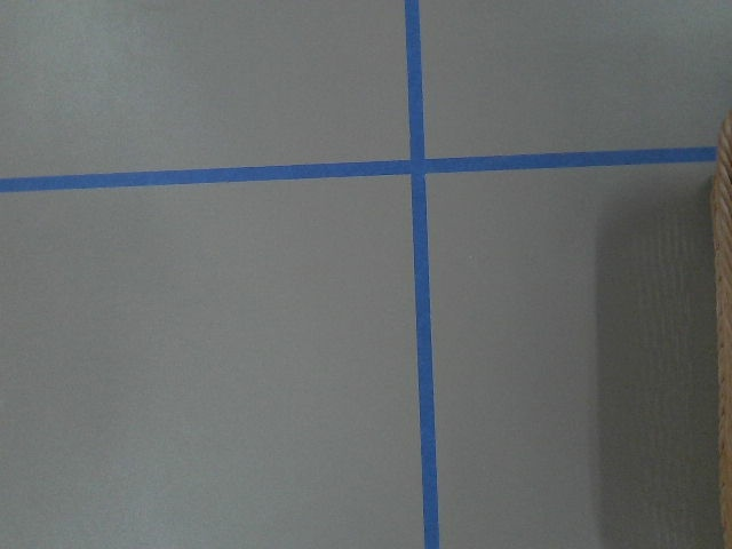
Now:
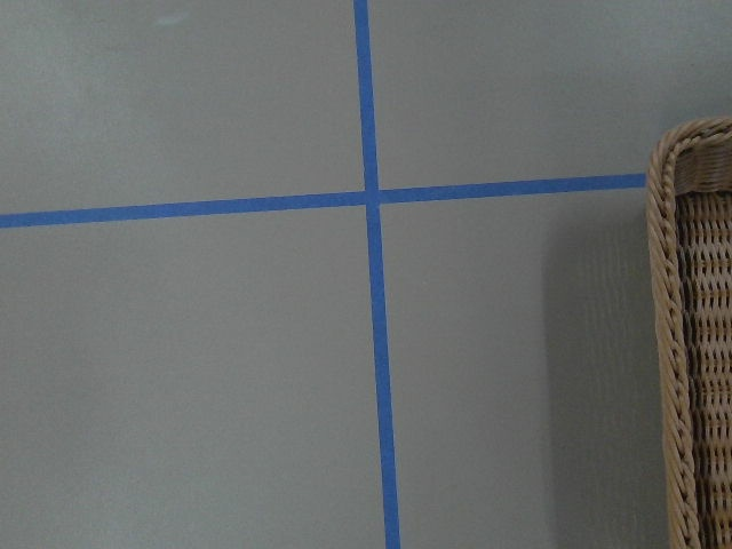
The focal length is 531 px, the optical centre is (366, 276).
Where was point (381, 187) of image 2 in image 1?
[427, 155]
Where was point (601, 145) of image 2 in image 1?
[661, 116]
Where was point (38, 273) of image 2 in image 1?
[73, 238]
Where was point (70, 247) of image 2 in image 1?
[106, 212]
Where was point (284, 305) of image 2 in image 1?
[324, 277]
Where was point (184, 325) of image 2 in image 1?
[221, 294]
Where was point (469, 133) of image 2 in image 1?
[522, 100]
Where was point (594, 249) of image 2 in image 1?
[650, 226]
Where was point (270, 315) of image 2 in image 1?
[309, 286]
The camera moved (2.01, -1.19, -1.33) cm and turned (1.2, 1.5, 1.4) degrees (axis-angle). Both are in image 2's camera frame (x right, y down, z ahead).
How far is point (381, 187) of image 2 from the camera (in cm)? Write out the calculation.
Match in image 1: (427, 155)
Lens distortion: small
With the camera's turn undone = (427, 155) rotated by (-1.2, -1.5, -1.4) degrees = (410, 166)
Parallax in x = 410 − 381 = 29 px
Pixels from centre = 410 − 366 = 44 px
Depth = (focal length × move right − pixels from centre × move ahead) / parallax = (531 × 2.01 − 44 × (-1.33)) / 29 = (1067.31 − (-58.52)) / 29 = 1125.83 / 29 = 38.8 cm
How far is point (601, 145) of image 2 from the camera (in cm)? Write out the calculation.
Match in image 1: (661, 116)
Lens distortion: small
With the camera's turn undone = (661, 116) rotated by (-1.2, -1.5, -1.4) degrees = (638, 123)
Parallax in x = 638 − 601 = 37 px
Pixels from centre = 638 − 366 = 272 px
Depth = (focal length × move right − pixels from centre × move ahead) / parallax = (531 × 2.01 − 272 × (-1.33)) / 37 = (1067.31 − (-361.76)) / 37 = 1429.07 / 37 = 38.6 cm
